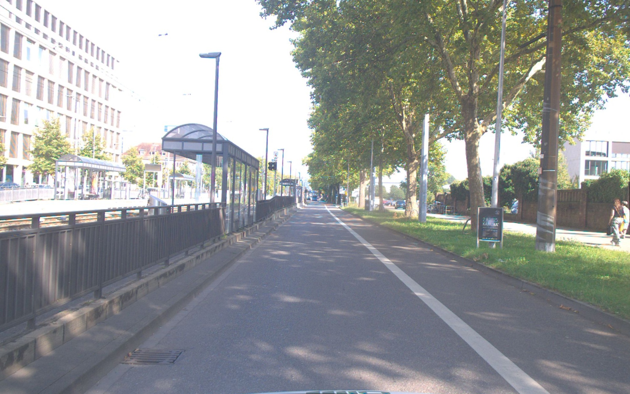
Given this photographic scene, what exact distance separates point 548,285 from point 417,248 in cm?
755

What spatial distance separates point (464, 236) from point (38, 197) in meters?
27.4

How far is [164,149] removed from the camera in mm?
14615

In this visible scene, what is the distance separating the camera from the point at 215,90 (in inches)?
539

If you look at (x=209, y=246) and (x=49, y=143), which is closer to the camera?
(x=209, y=246)

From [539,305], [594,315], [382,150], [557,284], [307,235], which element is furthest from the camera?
[382,150]

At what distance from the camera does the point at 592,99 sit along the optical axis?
1003 inches

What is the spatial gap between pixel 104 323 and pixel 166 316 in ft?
2.81

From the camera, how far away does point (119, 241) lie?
6.46 m

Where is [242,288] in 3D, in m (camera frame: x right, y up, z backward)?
(-1.29, -1.49, -8.74)

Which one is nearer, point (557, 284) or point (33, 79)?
point (557, 284)

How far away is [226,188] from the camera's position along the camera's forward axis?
47.9 feet

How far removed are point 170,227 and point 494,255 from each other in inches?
289

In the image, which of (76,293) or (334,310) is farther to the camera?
(334,310)

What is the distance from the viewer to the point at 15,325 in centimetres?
424

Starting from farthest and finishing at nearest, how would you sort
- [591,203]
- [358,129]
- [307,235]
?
[358,129]
[591,203]
[307,235]

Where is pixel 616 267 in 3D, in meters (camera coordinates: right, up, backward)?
(5.87, -1.39, -10.48)

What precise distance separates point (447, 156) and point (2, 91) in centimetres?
4935

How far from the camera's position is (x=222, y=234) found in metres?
13.9

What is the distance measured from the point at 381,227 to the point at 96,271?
22294 millimetres

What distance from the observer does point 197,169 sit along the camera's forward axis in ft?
48.1

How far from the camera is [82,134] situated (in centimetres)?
6845

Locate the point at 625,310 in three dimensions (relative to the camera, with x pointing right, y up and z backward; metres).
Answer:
(3.81, -1.39, -6.61)
